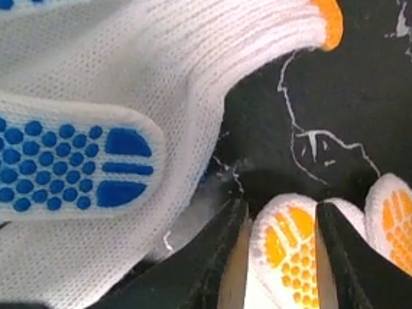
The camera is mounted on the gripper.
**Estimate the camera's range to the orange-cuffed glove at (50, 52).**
13.3 centimetres.

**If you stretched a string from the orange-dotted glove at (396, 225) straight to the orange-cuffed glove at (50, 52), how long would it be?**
11.9 centimetres.

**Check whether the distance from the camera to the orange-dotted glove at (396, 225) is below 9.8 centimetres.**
No.

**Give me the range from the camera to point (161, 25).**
14.2 centimetres.

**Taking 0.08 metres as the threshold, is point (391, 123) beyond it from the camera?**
Yes.

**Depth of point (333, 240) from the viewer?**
11.1 centimetres.

